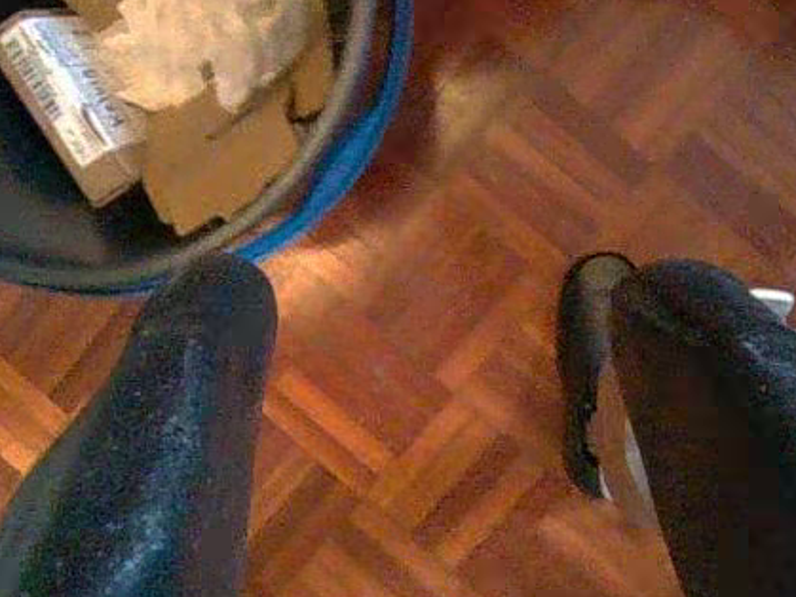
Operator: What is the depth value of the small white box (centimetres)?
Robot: 46.3
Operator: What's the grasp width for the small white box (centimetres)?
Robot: 5.1
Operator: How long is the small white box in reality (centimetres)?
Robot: 12.0
